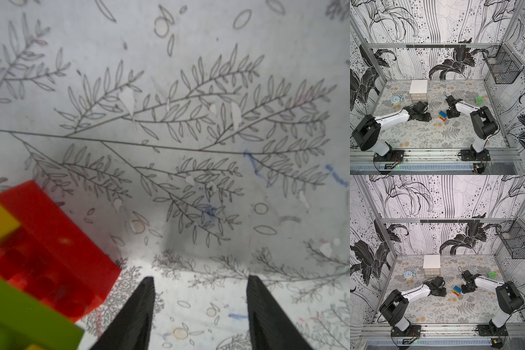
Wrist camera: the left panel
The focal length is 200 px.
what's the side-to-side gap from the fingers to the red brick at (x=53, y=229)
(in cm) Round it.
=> Something like 7cm left.
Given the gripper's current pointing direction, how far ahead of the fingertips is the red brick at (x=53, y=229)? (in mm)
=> Looks like 9mm.
